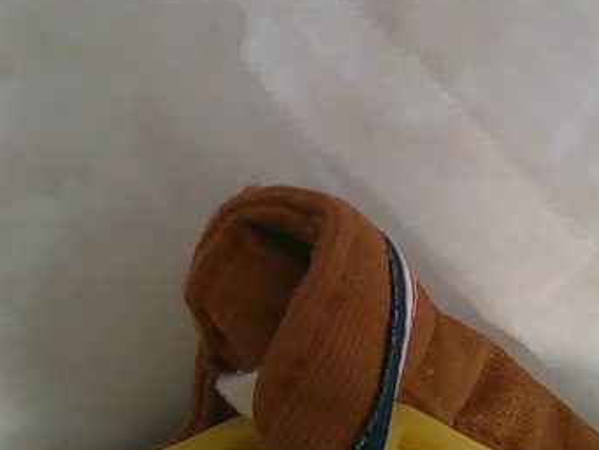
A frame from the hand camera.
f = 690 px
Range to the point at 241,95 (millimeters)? 91
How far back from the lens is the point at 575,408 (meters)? 0.114
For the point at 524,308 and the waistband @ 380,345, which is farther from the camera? point at 524,308
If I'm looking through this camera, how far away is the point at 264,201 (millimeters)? 84
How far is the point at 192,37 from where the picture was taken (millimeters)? 88
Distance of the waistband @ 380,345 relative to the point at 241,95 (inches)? 1.5
